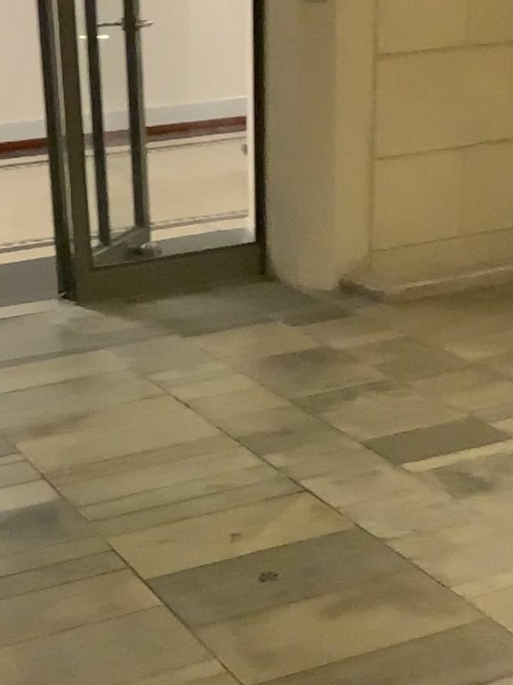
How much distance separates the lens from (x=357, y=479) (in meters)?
3.51

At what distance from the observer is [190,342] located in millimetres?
4702

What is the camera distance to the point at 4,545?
314 cm

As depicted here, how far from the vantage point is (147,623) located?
9.17 ft

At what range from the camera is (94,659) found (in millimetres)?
2646

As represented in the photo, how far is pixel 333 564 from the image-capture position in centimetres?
306

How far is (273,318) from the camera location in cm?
496

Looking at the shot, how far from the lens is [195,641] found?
2723 mm
